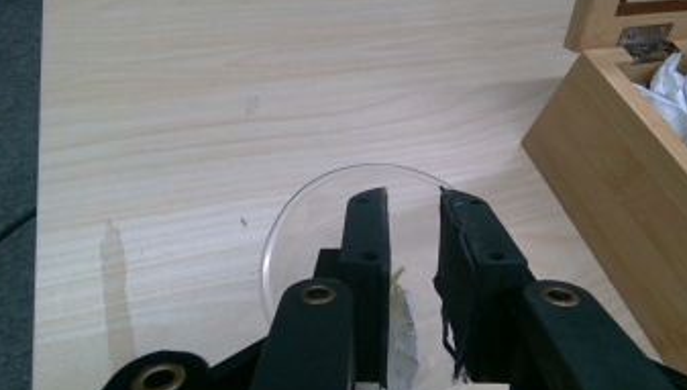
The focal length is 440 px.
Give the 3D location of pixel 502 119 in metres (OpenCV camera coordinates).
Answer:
(0.109, -0.052, 0.295)

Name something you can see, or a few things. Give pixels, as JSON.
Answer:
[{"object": "clear glass cup", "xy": [304, 225]}, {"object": "pale tea bag", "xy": [402, 342]}]

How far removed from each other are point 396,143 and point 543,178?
0.10m

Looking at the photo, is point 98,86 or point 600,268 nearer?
point 600,268

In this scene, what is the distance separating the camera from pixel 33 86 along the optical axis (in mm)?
1088

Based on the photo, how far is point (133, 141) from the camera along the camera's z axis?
0.25m

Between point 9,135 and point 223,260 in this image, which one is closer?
point 223,260

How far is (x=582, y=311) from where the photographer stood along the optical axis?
0.06 metres

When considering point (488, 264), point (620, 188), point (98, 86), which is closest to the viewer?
point (488, 264)

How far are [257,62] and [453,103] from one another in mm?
134

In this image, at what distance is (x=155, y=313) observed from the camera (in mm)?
199

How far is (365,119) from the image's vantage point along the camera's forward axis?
281 millimetres

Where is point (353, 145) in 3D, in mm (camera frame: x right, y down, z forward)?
(7, -29, 266)

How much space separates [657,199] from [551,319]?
0.18 meters

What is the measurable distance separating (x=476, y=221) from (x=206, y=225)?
16.7 centimetres

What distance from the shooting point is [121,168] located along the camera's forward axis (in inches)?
9.46

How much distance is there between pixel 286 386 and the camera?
5.3 centimetres

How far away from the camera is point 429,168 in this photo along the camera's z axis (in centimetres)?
26.3
